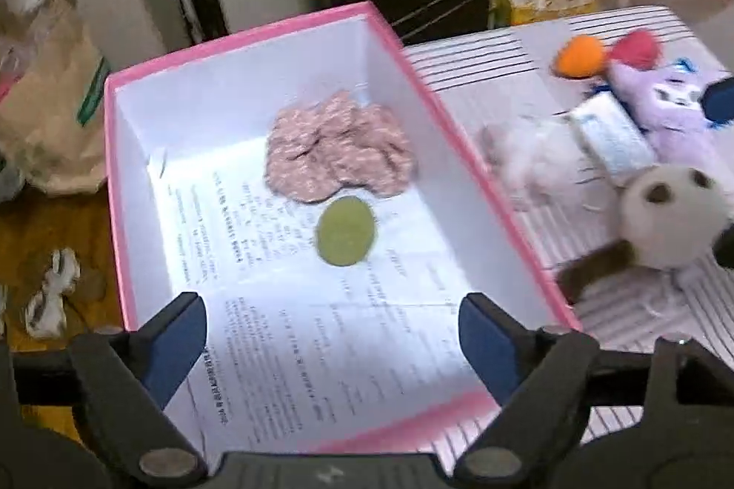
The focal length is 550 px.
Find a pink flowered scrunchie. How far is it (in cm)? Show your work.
Pixel: (339, 146)
Edge pixels: (333, 94), (341, 189)
Span in pixels = sqrt((341 - 333)^2 + (189 - 94)^2) = 95 px
Real span ≈ 7.5 cm
Depth = focal length * real span / span in pixels = 550 * 7.5 / 95 = 43.4 cm
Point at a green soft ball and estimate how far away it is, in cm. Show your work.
Pixel: (345, 230)
Edge pixels: (345, 196), (345, 266)
Span in pixels = 266 - 196 = 70 px
Real span ≈ 5.0 cm
Depth = focal length * real span / span in pixels = 550 * 5.0 / 70 = 39.3 cm
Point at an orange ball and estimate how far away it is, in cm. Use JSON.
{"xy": [578, 55], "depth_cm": 46.9}
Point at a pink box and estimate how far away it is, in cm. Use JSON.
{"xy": [435, 115], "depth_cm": 33.4}
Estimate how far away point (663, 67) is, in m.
0.49
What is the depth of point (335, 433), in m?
0.31
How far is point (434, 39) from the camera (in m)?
1.11
